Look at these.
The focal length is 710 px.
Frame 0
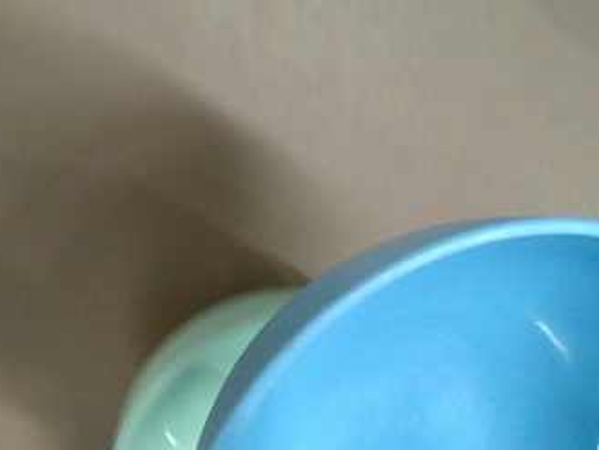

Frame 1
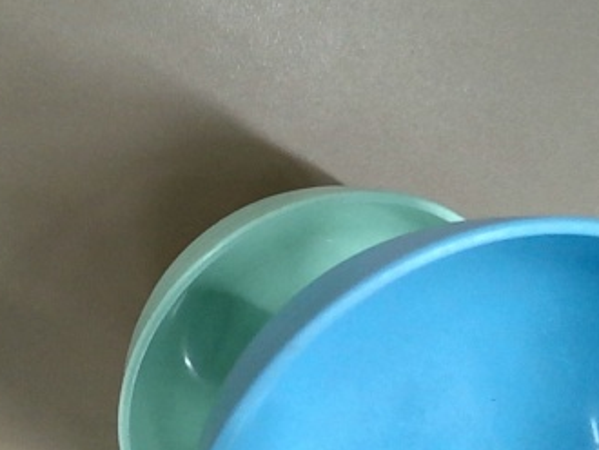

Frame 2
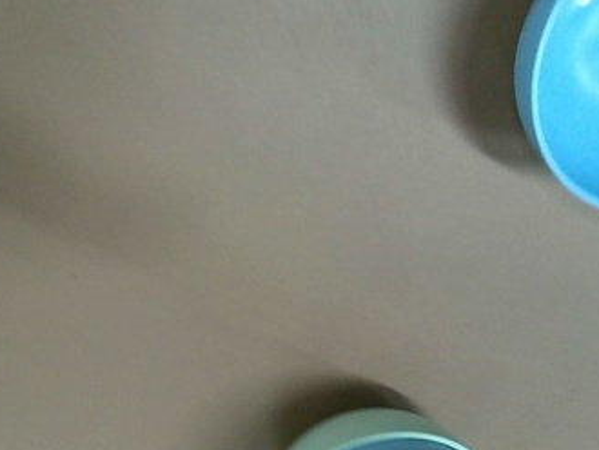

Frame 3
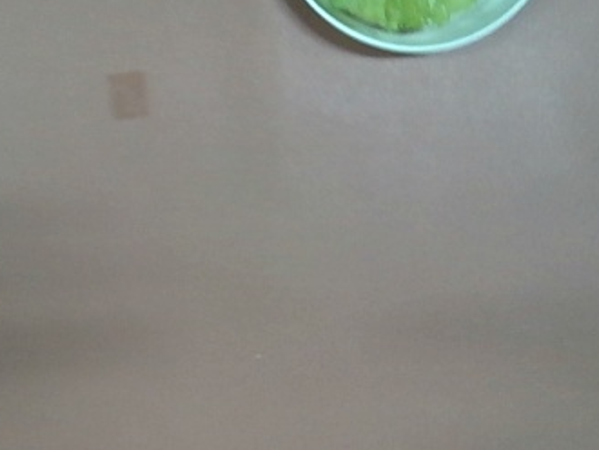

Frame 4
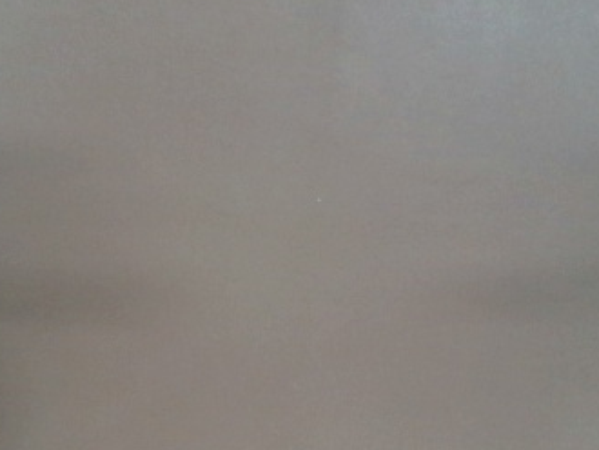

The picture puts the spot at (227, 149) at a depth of 514 millimetres.
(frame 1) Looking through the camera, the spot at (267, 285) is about 242 millimetres away.
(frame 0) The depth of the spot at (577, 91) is 315 millimetres.
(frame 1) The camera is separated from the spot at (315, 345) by 168 millimetres.
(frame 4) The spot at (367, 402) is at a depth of 579 millimetres.
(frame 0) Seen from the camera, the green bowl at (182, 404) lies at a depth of 243 millimetres.
